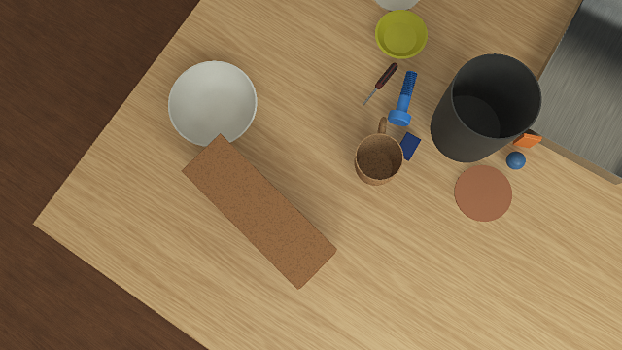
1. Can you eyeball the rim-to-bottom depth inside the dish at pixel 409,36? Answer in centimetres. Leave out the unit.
1.5
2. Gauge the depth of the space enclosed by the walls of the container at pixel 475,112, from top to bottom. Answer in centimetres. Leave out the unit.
16.4
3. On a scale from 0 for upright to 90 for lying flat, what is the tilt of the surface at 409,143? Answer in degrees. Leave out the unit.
90
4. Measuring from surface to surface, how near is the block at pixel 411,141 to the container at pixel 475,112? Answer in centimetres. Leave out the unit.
2.1
